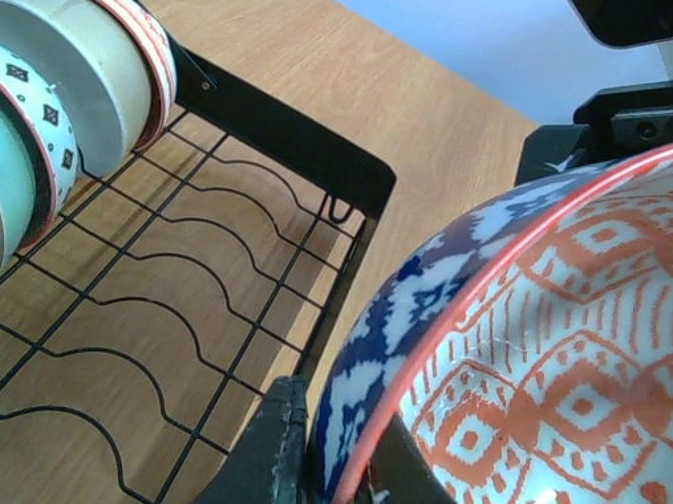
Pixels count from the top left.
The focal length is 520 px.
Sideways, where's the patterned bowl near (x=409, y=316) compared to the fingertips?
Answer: right by 1.1 centimetres
